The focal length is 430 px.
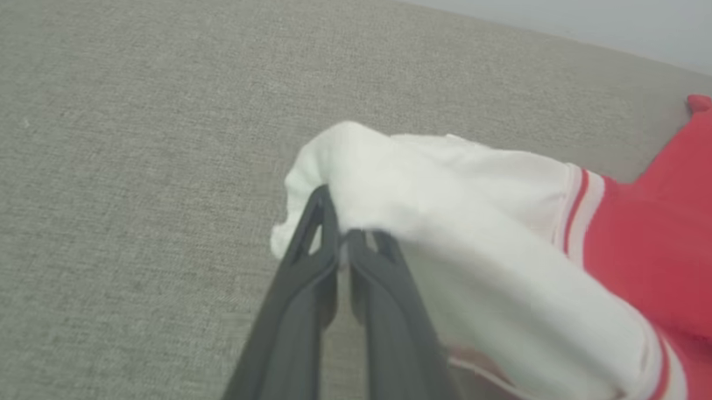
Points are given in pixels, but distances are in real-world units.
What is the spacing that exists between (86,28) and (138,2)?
0.050m

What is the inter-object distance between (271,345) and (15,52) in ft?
0.885

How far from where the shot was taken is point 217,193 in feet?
0.629

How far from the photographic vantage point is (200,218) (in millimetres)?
183

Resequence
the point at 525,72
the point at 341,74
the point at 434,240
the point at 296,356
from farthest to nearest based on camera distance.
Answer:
1. the point at 525,72
2. the point at 341,74
3. the point at 434,240
4. the point at 296,356

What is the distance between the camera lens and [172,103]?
0.223m

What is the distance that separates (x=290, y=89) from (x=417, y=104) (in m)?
0.078

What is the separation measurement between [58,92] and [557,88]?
0.319m

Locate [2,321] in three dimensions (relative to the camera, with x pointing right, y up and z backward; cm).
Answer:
(-12.2, -4.2, -14.7)

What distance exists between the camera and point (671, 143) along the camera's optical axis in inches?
11.28

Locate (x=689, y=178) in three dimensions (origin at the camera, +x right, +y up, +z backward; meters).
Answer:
(0.211, 0.014, -0.263)

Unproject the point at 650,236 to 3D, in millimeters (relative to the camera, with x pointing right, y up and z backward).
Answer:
(147, -19, -212)

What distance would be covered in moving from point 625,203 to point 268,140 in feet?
0.633

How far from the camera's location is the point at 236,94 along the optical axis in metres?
0.237

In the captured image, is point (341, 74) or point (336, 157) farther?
point (341, 74)

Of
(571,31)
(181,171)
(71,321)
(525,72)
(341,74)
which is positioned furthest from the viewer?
(571,31)

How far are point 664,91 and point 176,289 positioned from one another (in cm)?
40.1

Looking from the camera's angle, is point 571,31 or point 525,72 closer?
point 525,72

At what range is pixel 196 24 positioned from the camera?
0.924 feet

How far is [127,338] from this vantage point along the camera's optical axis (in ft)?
0.498

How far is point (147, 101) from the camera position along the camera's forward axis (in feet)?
0.727

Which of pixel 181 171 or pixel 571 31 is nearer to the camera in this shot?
pixel 181 171

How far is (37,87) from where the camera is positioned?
217mm
